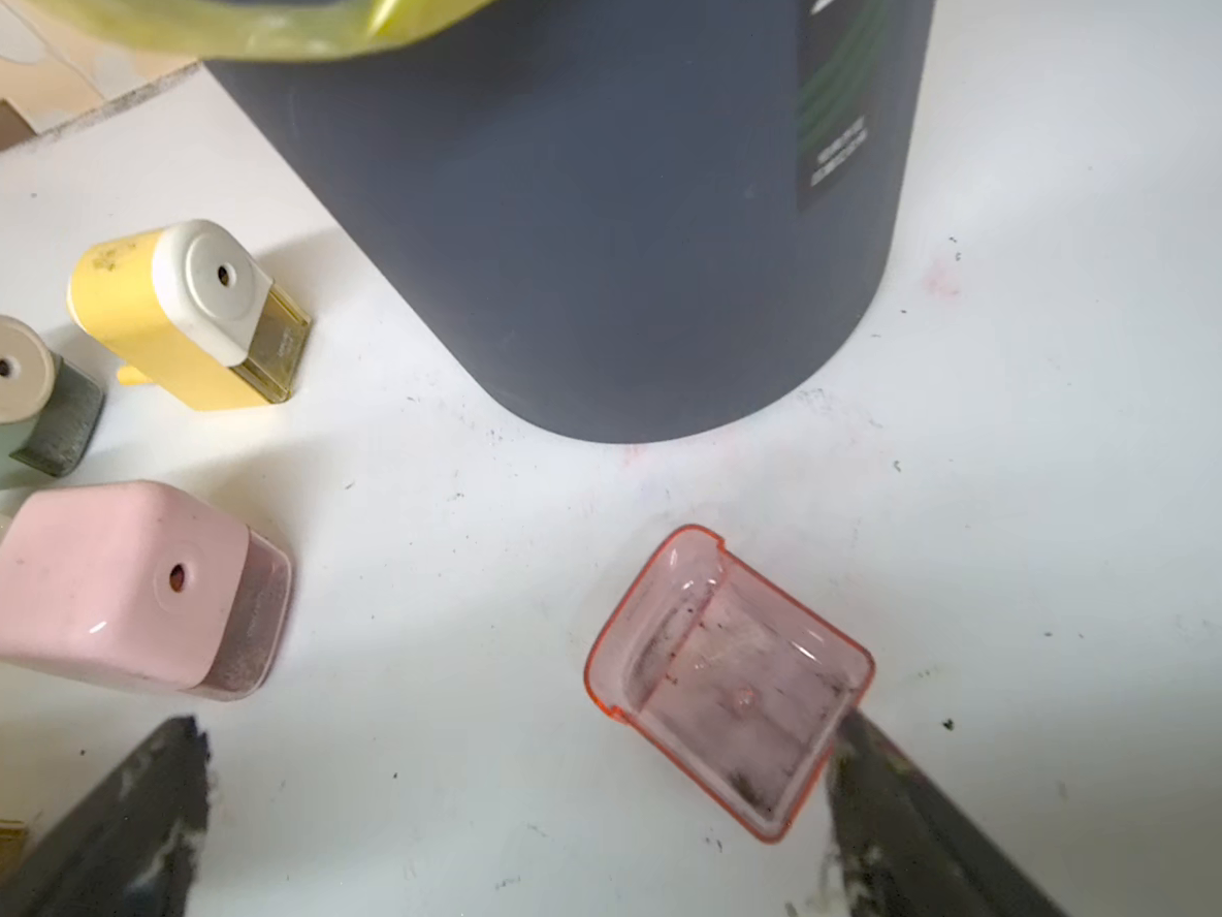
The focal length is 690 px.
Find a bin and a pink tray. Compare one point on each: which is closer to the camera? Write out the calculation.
Bin: pixel (580, 193), depth ≈ 15.6 cm
Pink tray: pixel (725, 681), depth ≈ 20.8 cm
Depths: 15.6 < 20.8
Closer: bin
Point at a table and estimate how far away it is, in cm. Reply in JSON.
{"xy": [1117, 353], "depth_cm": 21.6}
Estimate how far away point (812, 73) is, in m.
0.143
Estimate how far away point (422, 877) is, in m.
0.212
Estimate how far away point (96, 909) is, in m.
0.072
